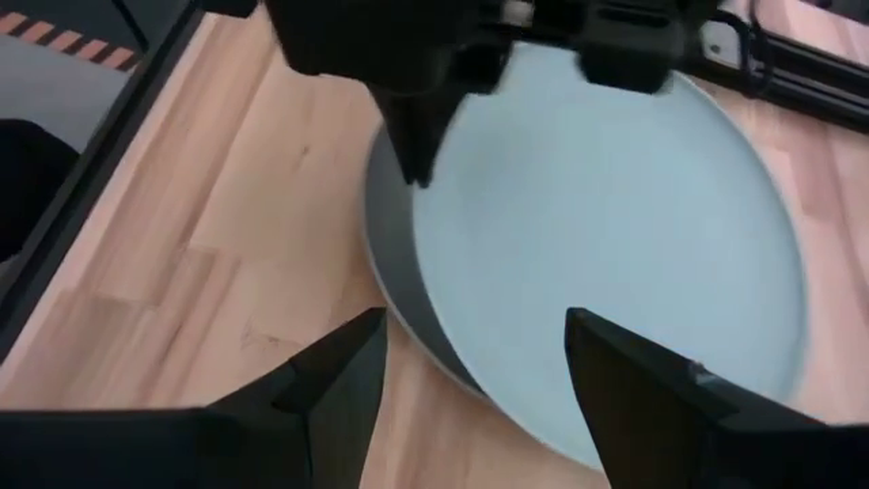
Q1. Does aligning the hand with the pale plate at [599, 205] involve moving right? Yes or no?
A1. Yes

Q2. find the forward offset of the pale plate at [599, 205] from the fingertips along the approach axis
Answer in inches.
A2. 7.1 inches

